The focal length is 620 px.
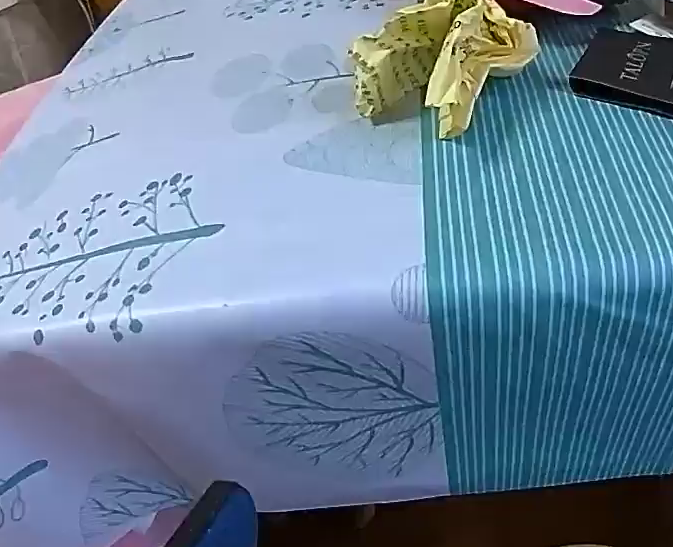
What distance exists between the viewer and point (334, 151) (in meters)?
0.241

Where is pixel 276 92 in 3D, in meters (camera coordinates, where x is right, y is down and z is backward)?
(-0.031, -0.085, -0.284)

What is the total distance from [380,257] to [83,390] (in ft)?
0.417

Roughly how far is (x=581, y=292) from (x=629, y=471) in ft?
0.426

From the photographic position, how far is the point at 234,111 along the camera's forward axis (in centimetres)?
28.0

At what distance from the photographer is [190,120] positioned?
0.284m

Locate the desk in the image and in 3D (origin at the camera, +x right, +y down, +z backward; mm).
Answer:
(319, 208), at (-6, -23, -219)

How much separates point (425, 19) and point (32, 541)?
308 mm

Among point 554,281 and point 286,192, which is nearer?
point 554,281

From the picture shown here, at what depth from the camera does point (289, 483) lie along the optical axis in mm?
263

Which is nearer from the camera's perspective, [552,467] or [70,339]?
[70,339]

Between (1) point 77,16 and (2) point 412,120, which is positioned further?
(1) point 77,16

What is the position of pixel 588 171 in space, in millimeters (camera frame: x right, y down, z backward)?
(89, -38, -205)

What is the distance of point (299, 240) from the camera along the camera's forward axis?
0.209 meters

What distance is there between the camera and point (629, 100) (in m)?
0.227

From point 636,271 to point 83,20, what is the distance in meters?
1.473

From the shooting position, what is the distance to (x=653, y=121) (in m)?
0.220

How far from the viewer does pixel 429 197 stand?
0.692ft
